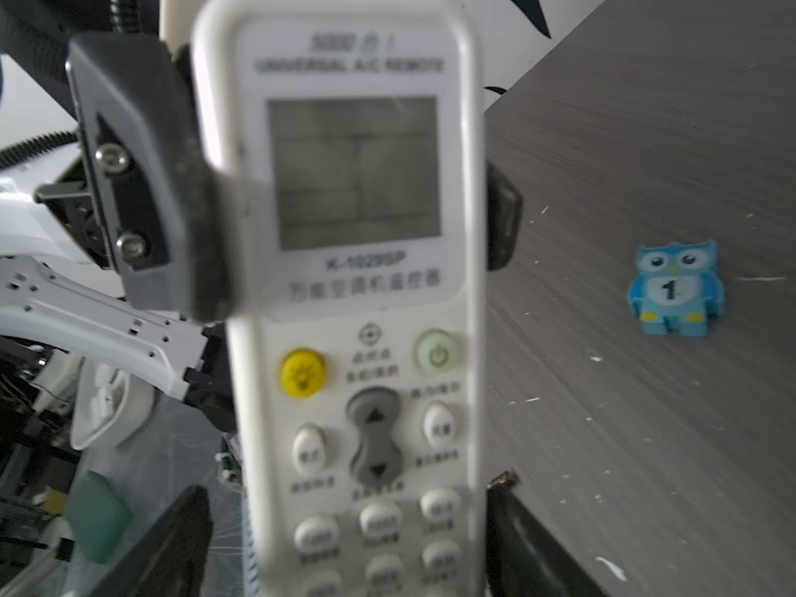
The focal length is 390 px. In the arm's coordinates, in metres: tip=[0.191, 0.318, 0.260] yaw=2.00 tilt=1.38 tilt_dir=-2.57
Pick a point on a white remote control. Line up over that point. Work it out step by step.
White remote control: at (358, 229)
Going straight down, the gripper lands: below the image
Gap right in the image ≈ 0.040 m
Gap up in the image ≈ 0.018 m
Image right, in the arm's axes = (cos(yaw), sin(yaw)) = (cos(2.00), sin(2.00)) = (-0.416, 0.909)
Image up, in the arm's axes = (-sin(yaw), cos(yaw)) = (-0.909, -0.416)
Move = gap right × image right + gap up × image up = 0.040 × (-0.416, 0.909) + 0.018 × (-0.909, -0.416) = (-0.033, 0.029) m
Goal = tip + move = (0.191, 0.318) + (-0.033, 0.029) = (0.158, 0.347) m
Length of the move = √((-0.033)² + 0.029²) = 0.044 m
Lined up before the move (within 0.02 m)? 0.044 ≥ 0.02, so no
